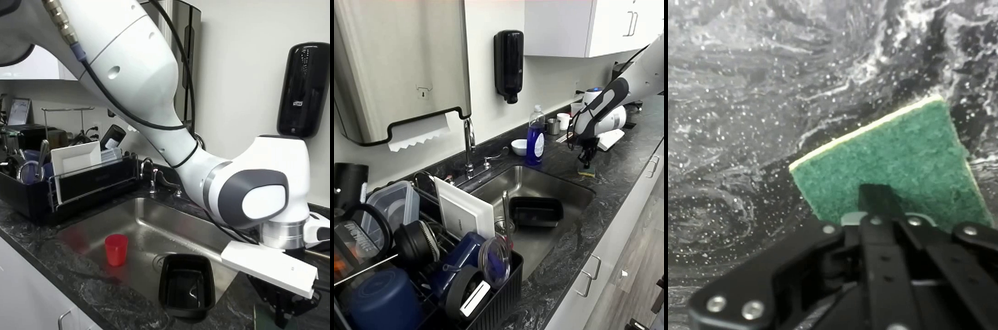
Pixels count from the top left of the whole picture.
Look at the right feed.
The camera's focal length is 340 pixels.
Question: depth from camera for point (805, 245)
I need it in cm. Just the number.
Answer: 11.0

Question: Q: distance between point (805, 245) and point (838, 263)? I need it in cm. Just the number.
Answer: 2.0

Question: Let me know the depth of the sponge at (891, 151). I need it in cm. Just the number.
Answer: 15.8

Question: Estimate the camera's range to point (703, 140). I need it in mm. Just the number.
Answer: 184

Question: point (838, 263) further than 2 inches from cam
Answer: Yes

